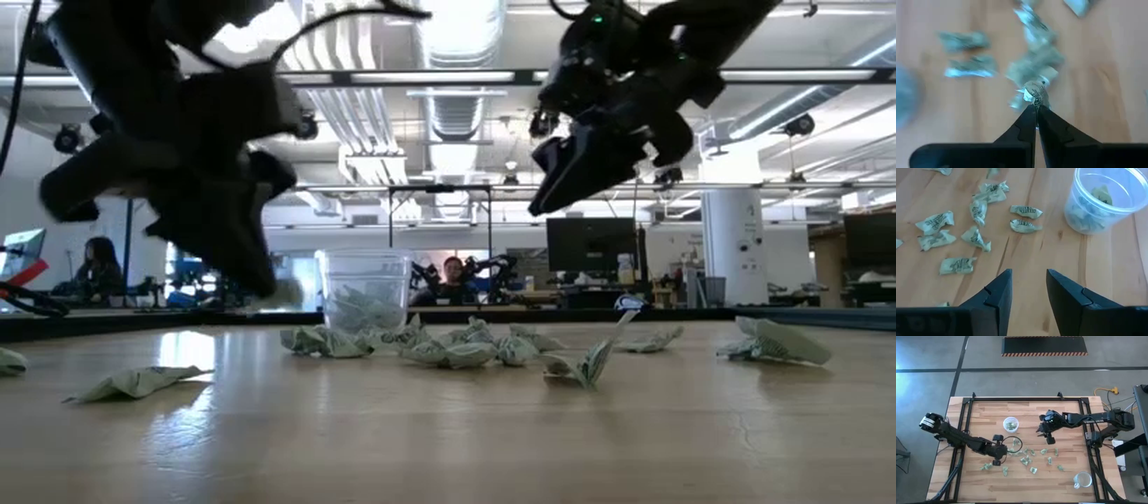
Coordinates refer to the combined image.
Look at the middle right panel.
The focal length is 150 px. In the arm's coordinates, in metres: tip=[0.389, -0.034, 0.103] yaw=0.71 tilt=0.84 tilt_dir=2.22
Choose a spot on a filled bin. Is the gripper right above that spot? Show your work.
Filled bin: at (1107, 198)
Where the gripper would land: (1020, 302)
Gap right in the image ~ 0.133 m
Gap up in the image ~ 0.148 m
Image right, in the arm's axes = (cos(yaw), sin(yaw)) = (cos(0.71), sin(0.71)) = (0.758, 0.652)
Image up, in the arm's axes = (-sin(yaw), cos(yaw)) = (-0.652, 0.758)
Move = gap right * image right + gap up * image up = 0.133 * (0.758, 0.652) + 0.148 * (-0.652, 0.758) = (0.004, 0.199) m
Goal = tip + move = (0.389, -0.034) + (0.004, 0.199) = (0.393, 0.165) m
Distance to move = sqrt(0.004**2 + 0.199**2) = 0.199 m
Lined up (within 0.02 m)? 0.199 >= 0.02, so no
